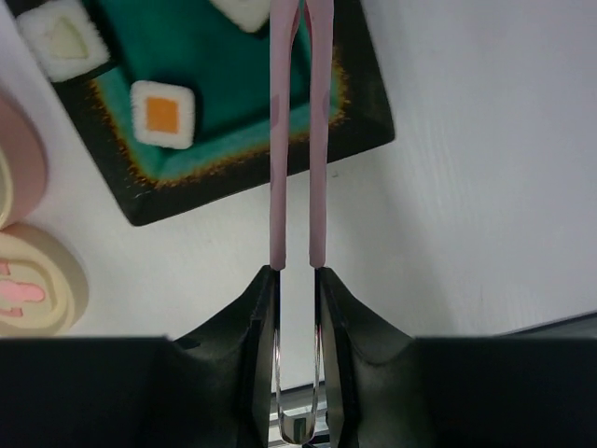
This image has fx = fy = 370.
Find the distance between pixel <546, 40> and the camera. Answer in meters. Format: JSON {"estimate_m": 0.233}
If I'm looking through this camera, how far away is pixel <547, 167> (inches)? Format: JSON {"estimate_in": 10.4}
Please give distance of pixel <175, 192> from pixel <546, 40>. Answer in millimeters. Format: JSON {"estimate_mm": 270}
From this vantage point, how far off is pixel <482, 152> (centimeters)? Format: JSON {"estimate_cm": 26.3}
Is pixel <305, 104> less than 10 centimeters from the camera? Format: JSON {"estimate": false}
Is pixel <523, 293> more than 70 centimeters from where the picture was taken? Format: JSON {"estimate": false}
